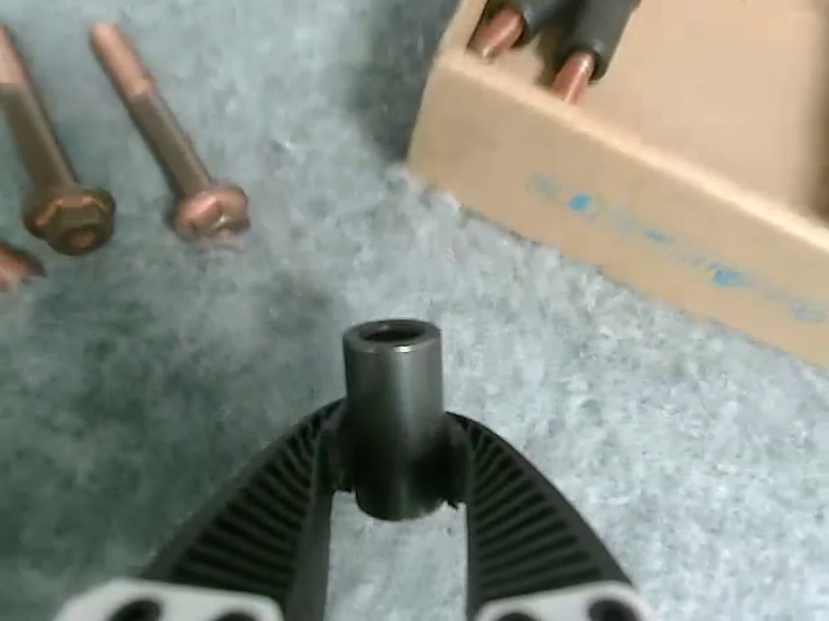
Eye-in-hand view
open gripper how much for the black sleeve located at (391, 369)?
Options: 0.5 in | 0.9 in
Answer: 0.9 in
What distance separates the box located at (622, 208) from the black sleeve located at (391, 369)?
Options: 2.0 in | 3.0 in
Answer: 3.0 in
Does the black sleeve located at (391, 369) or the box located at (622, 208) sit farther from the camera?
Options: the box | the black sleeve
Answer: the box
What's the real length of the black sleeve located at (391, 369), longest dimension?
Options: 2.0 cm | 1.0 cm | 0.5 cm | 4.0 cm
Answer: 4.0 cm
